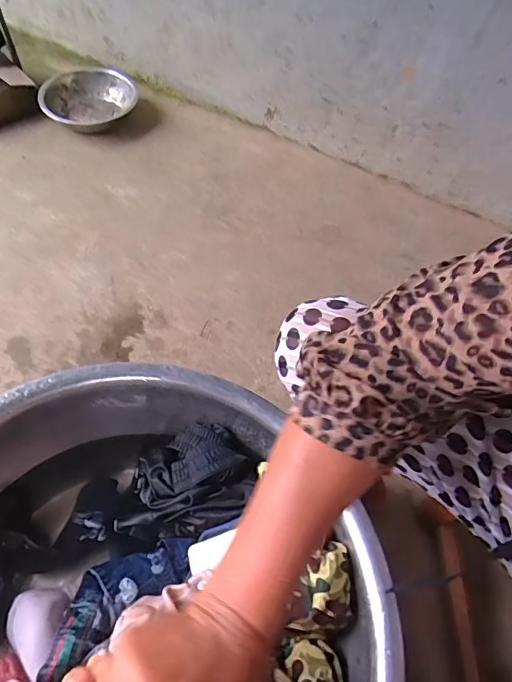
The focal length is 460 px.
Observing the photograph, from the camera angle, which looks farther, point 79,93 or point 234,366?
point 79,93

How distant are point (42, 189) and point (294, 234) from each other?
649 mm

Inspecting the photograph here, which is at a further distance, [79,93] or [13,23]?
[13,23]

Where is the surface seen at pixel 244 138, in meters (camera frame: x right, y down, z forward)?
(-0.035, -0.612, 1.396)

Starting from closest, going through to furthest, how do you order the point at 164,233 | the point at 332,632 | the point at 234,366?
the point at 332,632, the point at 234,366, the point at 164,233

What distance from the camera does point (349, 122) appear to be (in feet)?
4.213

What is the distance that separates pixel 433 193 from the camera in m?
1.280

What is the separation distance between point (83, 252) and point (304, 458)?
90.1 cm

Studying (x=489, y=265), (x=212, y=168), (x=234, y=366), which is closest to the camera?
(x=489, y=265)

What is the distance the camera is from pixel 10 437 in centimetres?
67.7

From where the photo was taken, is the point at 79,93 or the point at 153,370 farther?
the point at 79,93

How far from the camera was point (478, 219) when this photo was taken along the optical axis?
1224 mm

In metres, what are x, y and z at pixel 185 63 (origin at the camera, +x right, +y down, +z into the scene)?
(-0.204, -0.804, 1.338)

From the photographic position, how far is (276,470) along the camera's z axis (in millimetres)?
329

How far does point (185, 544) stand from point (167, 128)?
3.762ft

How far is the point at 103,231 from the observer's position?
1.109 meters

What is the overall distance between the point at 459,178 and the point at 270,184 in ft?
1.646

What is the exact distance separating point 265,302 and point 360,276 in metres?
0.252

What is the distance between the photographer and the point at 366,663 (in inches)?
22.17

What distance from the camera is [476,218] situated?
1217mm

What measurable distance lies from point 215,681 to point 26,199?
3.859 feet

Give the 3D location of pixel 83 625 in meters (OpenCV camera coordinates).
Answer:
(-0.224, 0.369, 0.599)

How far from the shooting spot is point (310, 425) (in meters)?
0.324
